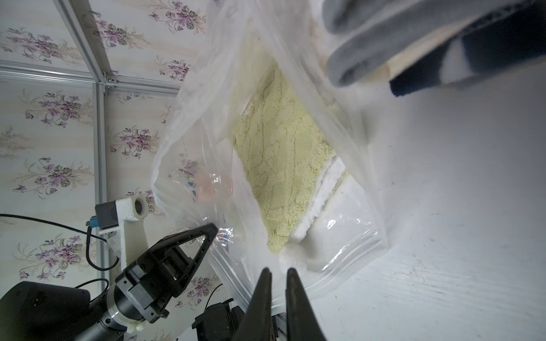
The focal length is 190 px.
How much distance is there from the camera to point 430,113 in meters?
0.155

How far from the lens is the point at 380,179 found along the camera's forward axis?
19.3cm

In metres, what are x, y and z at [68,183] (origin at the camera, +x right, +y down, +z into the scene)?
(-0.672, 0.043, 0.624)

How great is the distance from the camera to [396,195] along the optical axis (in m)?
0.183

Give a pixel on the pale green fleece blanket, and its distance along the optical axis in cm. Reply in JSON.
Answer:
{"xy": [280, 165], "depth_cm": 26.5}

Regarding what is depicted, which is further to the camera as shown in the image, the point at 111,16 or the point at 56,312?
the point at 111,16

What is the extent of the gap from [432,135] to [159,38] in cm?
77.0

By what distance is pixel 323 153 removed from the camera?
21.4 cm

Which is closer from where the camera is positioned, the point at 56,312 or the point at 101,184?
the point at 56,312

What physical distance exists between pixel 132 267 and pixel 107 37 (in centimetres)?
69.6

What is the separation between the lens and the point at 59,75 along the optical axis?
0.646 meters

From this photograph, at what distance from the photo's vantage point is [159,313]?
0.227m

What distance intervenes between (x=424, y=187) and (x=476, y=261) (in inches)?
2.28

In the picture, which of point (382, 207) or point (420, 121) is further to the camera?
point (382, 207)

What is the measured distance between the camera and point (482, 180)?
0.133 m

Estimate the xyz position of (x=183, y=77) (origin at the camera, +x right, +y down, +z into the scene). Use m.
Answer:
(-0.376, -0.358, 0.793)

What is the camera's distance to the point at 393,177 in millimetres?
184

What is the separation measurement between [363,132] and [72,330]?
401 mm
